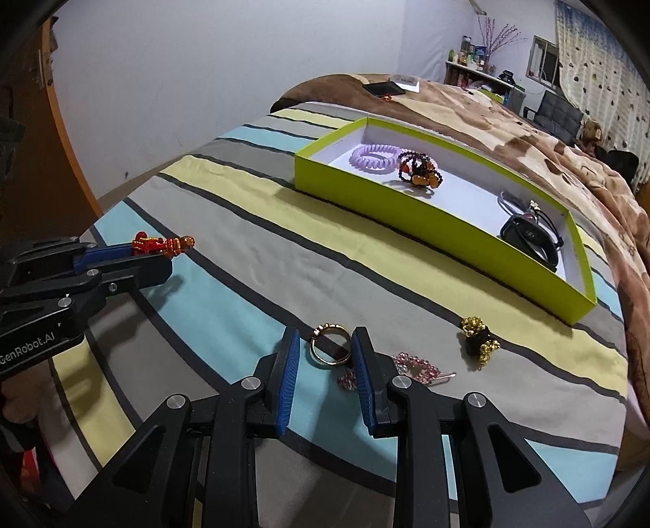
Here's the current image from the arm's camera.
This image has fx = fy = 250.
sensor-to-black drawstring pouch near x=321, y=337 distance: Not in the image
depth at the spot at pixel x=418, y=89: 72 centimeters
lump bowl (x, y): Not found
